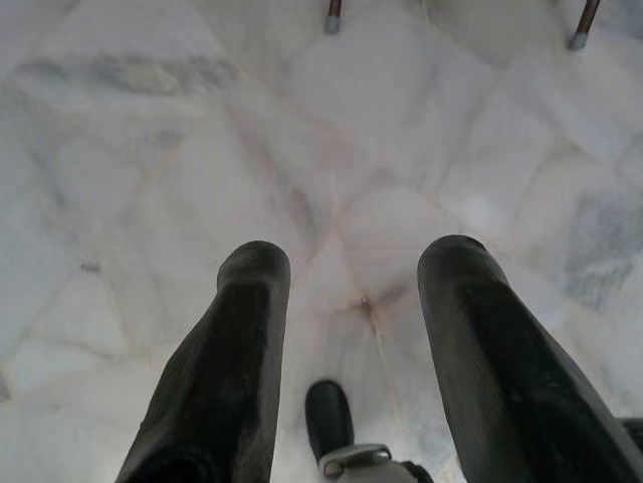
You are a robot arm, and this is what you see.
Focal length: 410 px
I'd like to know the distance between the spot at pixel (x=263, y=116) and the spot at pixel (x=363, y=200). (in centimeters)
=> 22.5 centimeters
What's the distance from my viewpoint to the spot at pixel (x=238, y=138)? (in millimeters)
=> 697 millimeters
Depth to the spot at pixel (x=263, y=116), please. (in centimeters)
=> 70.5 centimeters
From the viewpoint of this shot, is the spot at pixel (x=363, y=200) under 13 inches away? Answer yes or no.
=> No
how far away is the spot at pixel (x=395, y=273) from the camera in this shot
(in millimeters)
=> 673 millimeters
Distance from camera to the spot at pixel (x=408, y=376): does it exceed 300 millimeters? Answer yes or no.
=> Yes
